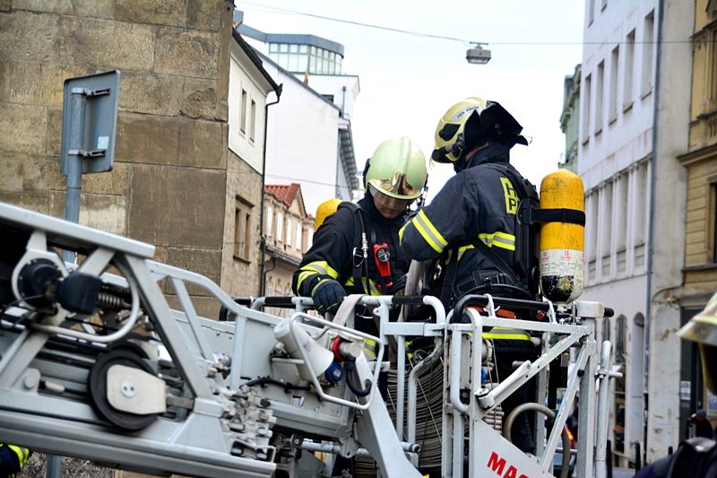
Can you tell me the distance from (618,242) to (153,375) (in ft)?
102

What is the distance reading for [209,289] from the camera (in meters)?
4.69

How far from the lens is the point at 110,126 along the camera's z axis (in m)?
6.23

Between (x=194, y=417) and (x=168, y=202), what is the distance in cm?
425

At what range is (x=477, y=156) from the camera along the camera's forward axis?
674cm

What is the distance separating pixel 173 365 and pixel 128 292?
32 centimetres

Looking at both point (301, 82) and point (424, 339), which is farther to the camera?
point (301, 82)

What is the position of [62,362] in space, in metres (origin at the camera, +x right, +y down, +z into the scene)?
(-0.92, 0.38, 3.84)

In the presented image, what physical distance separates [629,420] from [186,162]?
82.1ft

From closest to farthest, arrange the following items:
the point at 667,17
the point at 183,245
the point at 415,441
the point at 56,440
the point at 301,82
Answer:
the point at 56,440, the point at 415,441, the point at 183,245, the point at 667,17, the point at 301,82

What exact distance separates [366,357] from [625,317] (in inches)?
1091

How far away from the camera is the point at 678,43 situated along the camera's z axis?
2975cm

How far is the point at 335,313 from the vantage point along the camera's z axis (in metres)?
6.47

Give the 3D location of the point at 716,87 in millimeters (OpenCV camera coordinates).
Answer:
(8237, -3485, 28594)

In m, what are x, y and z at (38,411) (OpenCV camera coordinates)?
(-0.96, 0.52, 3.74)

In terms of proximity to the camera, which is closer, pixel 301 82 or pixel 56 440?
pixel 56 440

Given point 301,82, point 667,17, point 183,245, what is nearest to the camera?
point 183,245

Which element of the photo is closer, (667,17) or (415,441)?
(415,441)

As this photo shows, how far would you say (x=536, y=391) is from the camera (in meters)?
5.96

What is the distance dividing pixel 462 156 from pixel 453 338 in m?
1.83

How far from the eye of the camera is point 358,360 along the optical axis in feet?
16.9

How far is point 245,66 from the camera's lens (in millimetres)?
38812

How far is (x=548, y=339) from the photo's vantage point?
5.81 meters
